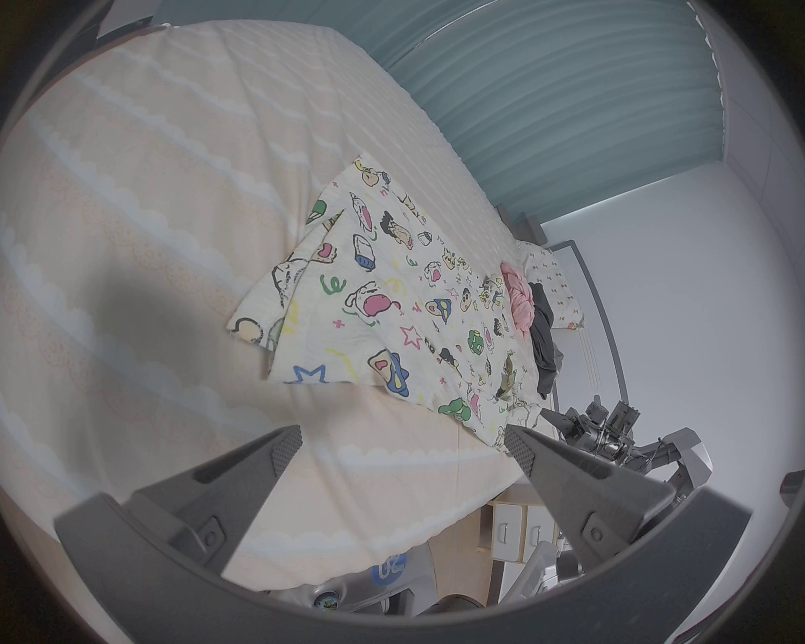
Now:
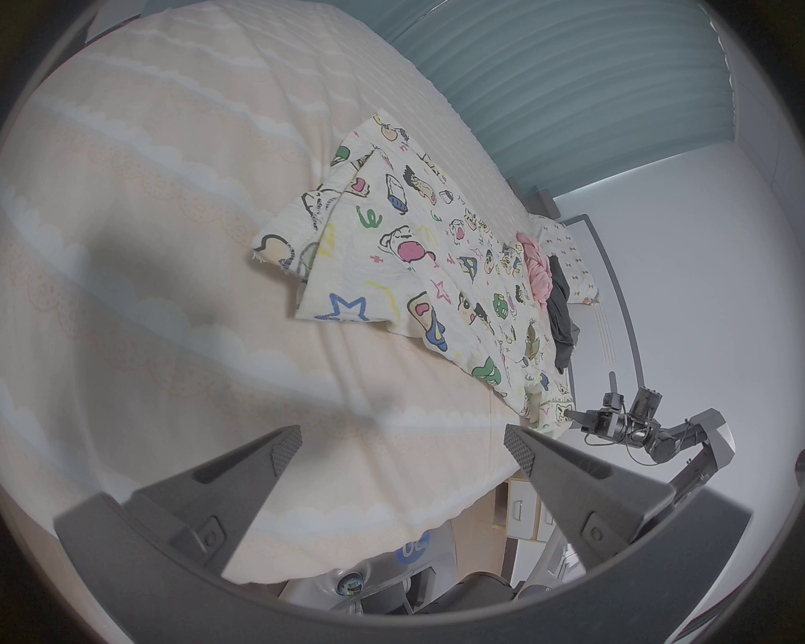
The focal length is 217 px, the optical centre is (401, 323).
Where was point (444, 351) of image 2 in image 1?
[406, 397]
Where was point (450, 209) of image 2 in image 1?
[427, 251]
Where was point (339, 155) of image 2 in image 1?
[315, 210]
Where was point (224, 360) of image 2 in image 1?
[210, 415]
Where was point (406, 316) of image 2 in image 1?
[368, 370]
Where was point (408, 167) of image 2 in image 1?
[386, 213]
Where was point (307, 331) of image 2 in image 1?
[279, 390]
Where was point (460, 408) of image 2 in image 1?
[424, 446]
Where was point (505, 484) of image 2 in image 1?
[488, 508]
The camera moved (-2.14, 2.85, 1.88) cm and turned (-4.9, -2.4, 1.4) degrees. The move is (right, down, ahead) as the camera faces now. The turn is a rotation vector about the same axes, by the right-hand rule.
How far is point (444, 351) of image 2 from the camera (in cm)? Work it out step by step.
In image 1: (406, 397)
Lens distortion: small
Corrected for the turn = (406, 397) rotated by (4.9, 2.4, -1.4) degrees = (416, 377)
Disparity in x = 416 − 444 = -28 px
Pixels from centre = 416 − 401 = 15 px
Depth = (focal length × move right − pixels from centre × move ahead) ÷ disparity = (217 × (-2.14) − 15 × 1.88) ÷ (-28) = (-464.38 − 28.2) ÷ (-28) = -492.58 ÷ (-28) = 17.6 cm
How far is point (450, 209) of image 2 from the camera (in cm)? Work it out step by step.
In image 1: (427, 251)
Lens distortion: too large to triangulate
Depth by eye ≈ 29.7 cm
